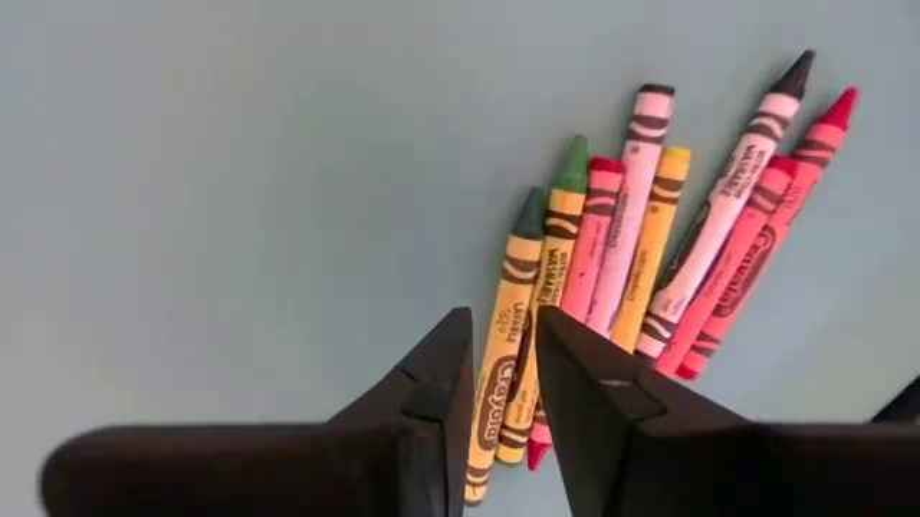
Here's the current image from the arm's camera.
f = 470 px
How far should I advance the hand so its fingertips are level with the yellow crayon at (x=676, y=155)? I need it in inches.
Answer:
Roughly 1.0 in.
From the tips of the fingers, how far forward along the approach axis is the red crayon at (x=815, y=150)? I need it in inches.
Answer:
Roughly 1.3 in.
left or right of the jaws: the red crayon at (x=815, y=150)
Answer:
Right.
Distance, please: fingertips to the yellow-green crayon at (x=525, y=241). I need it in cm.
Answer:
Roughly 2.4 cm.
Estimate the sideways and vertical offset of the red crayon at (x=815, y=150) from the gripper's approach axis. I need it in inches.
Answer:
Right: 3.4 in and up: 1.5 in.
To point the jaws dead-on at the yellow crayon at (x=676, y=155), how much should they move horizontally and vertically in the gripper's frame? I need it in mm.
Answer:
Right: 45 mm and up: 38 mm.
